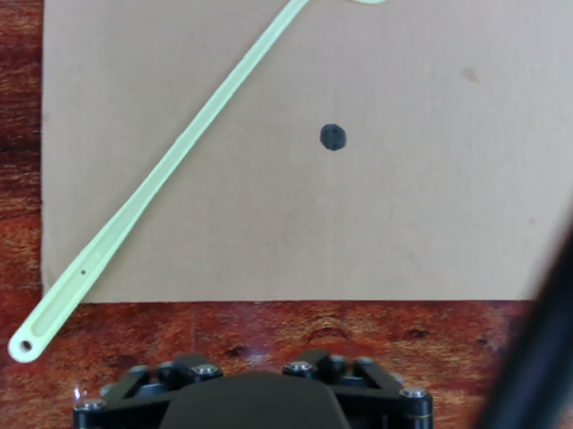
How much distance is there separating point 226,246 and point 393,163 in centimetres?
15.3

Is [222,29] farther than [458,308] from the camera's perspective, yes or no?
No

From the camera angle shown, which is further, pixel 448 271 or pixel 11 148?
pixel 448 271

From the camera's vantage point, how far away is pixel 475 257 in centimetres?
45.9

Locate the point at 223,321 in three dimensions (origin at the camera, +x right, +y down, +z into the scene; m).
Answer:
(-0.051, 0.087, 0.435)

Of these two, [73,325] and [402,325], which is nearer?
[73,325]

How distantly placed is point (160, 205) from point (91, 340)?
0.396ft

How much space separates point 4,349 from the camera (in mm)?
413

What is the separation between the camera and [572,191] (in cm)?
47.2

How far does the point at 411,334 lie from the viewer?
45.6 cm

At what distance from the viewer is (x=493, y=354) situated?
464mm

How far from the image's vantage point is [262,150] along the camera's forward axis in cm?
43.5

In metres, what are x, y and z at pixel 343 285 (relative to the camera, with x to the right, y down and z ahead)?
(0.046, 0.058, 0.444)

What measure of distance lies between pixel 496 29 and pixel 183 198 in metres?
0.295

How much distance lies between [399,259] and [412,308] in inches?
1.70

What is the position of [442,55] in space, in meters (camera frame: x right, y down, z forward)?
(0.128, -0.131, 0.456)

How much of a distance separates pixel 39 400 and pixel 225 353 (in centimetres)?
15.0

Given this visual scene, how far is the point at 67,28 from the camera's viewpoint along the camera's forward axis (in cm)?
41.8

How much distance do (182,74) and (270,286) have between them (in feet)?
0.605

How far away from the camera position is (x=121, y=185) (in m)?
0.421

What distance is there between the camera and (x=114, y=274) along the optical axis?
16.54 inches
